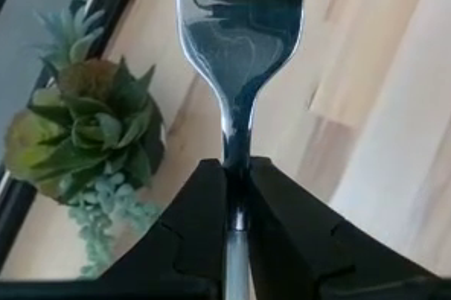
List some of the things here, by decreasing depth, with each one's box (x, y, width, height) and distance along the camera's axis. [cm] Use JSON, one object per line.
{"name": "green succulent plant", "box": [37, 5, 67, 67], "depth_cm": 34.1}
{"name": "green succulent plant", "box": [69, 172, 91, 105], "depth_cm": 31.3}
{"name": "green succulent plant", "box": [5, 59, 153, 145], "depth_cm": 29.0}

